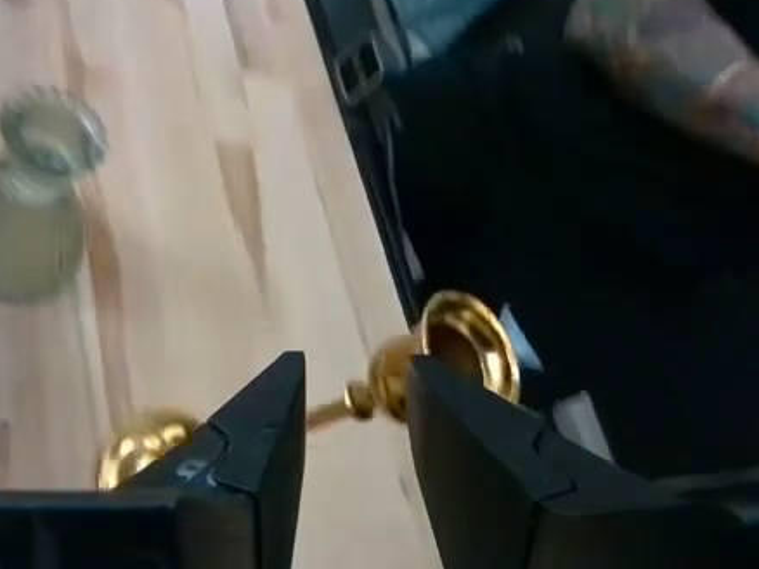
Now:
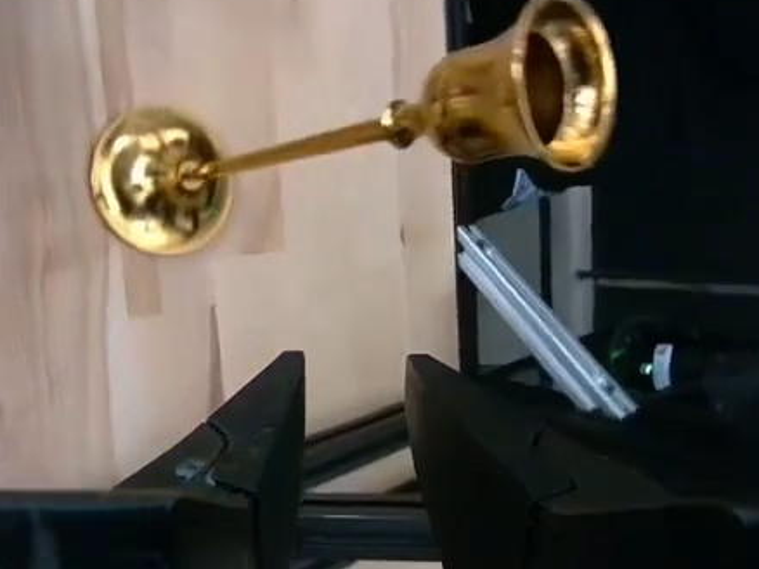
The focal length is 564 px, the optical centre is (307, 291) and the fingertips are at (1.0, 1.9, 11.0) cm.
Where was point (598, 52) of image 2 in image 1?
[490, 325]
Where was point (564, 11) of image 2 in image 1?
[453, 305]
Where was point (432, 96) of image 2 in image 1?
[376, 377]
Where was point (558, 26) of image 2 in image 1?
[453, 314]
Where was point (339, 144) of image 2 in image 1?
[313, 421]
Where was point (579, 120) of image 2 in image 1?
[495, 379]
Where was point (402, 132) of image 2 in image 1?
[360, 409]
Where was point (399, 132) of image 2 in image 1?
[357, 410]
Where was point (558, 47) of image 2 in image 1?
[461, 328]
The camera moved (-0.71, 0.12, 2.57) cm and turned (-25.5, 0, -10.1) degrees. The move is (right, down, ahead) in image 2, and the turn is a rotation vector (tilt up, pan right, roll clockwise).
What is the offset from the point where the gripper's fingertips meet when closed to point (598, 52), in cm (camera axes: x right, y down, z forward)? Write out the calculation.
Match in image 1: (490, 325)
Lens distortion: small
Without the rotation = (490, 325) rotated by (25.5, 0, 10.1) degrees = (515, 99)
Parallax in x = 515 - 598 = -83 px
Pixels from centre = 515 - 307 = 208 px
Depth = (focal length · move right - pixels from centre · move ahead) / parallax = (564 · (-0.71) - 208 · 2.57) / (-83) = (-400.44 - 534.56) / (-83) = -935 / (-83) = 11.3 cm
Right of the camera = (x - centre x) · depth / focal length = (598 - 307) · 11.3 / 564 = 5.8 cm
Down from the camera = (y - centre y) · depth / focal length = (52 - 291) · 11.3 / 564 = -4.8 cm
Offset = (right, down, depth) - fingertips = (5.8, -4.8, 11.3) - (1.0, 1.9, 11.0) = (4.8, -6.7, 0.3) cm
Between the fingers? no
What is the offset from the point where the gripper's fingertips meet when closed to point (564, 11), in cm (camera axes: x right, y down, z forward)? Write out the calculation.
Match in image 1: (453, 305)
Lens distortion: small
Without the rotation = (453, 305) rotated by (25.5, 0, 10.1) degrees = (484, 70)
Parallax in x = 484 - 564 = -80 px
Pixels from centre = 484 - 307 = 177 px
Depth = (focal length · move right - pixels from centre · move ahead) / parallax = (564 · (-0.71) - 177 · 2.57) / (-80) = (-400.44 - 454.89) / (-80) = -855.33 / (-80) = 10.7 cm
Right of the camera = (x - centre x) · depth / focal length = (564 - 307) · 10.7 / 564 = 4.9 cm
Down from the camera = (y - centre y) · depth / focal length = (11 - 291) · 10.7 / 564 = -5.3 cm
Offset = (right, down, depth) - fingertips = (4.9, -5.3, 10.7) - (1.0, 1.9, 11.0) = (3.9, -7.2, -0.3) cm
Between the fingers? no
